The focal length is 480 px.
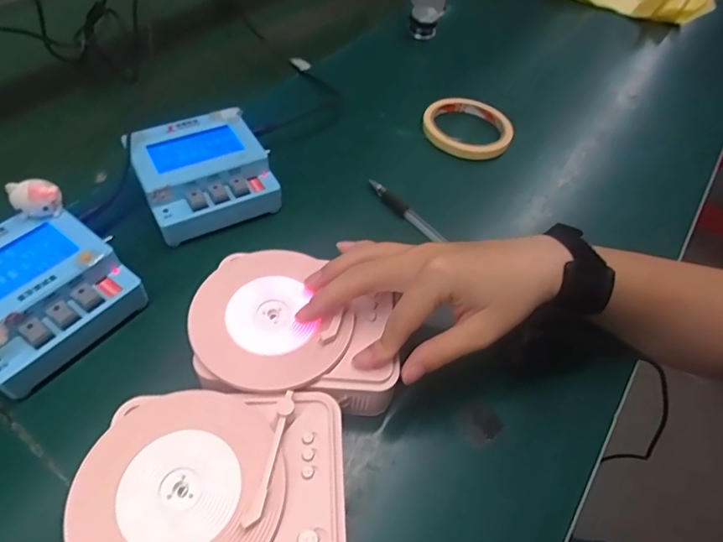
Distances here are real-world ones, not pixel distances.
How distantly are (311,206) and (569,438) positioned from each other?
0.292 metres

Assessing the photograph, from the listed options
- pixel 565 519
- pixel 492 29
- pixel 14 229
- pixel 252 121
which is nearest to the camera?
pixel 565 519

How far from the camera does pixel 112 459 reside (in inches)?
9.58

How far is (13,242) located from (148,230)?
3.42 inches

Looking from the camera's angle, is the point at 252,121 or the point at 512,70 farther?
the point at 512,70

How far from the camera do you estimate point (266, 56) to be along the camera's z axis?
56.3cm

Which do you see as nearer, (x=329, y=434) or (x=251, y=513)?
(x=251, y=513)

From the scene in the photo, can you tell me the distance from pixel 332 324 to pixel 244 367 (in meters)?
0.058

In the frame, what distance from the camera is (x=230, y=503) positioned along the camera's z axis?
0.775 feet

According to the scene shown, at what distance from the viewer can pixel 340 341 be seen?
0.293 m

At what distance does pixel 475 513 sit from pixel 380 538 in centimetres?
6.0

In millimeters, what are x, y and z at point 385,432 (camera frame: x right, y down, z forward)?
(16, 106, 313)

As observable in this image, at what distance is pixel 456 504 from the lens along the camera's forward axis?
28.9cm

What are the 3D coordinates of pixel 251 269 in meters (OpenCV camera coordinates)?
(-0.075, -0.001, 0.324)

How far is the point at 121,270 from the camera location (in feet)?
1.099

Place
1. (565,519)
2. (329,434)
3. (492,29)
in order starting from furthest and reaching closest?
1. (492,29)
2. (565,519)
3. (329,434)

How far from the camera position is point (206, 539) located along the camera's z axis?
0.225 m

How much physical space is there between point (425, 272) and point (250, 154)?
0.671 ft

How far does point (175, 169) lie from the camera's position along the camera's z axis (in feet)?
1.250

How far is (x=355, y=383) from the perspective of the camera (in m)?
0.288

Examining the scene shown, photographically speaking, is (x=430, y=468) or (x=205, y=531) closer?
(x=205, y=531)

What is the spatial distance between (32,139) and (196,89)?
19.8cm

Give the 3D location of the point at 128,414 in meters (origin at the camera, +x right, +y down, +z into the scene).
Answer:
(-0.128, 0.079, 0.261)
